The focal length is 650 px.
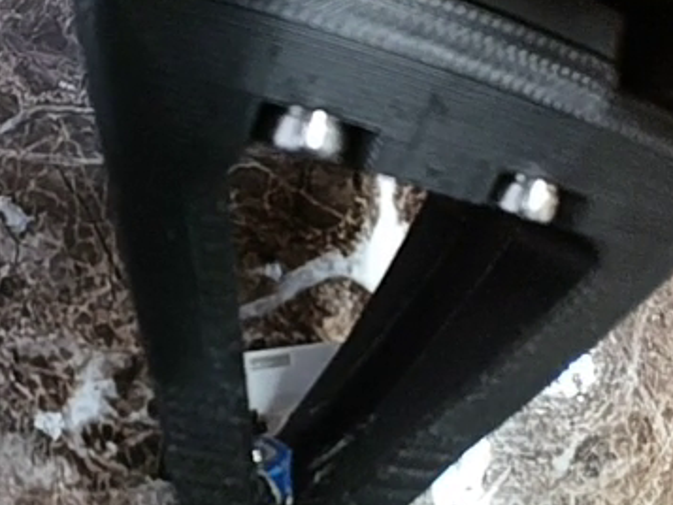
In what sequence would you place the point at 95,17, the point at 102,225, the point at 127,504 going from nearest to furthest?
the point at 95,17, the point at 127,504, the point at 102,225

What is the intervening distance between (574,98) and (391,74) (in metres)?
0.01

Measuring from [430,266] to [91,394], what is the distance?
2.85 inches

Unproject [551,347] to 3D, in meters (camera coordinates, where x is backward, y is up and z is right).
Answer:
(-0.065, -0.010, 0.023)

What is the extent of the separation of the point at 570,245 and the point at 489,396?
1.8cm

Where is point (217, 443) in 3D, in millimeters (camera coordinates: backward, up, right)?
(-67, -21, -13)

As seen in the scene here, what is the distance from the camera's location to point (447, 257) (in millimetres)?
84

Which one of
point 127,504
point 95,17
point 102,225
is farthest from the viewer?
point 102,225

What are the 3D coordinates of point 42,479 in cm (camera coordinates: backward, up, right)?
(-11.0, -4.4, -5.5)

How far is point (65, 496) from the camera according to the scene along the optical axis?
0.359 feet

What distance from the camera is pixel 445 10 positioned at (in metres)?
0.04

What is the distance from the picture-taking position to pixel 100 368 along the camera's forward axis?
12.0 cm

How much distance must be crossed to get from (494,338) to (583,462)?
0.08m

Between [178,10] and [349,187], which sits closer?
[178,10]

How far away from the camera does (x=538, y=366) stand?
0.07 m

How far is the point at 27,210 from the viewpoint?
0.13 m

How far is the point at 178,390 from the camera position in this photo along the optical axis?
63mm

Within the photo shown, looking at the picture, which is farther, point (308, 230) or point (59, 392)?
point (308, 230)

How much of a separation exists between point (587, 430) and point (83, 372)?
0.11 metres

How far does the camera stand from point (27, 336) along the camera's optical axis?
120 millimetres

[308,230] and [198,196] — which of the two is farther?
[308,230]

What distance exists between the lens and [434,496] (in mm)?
121
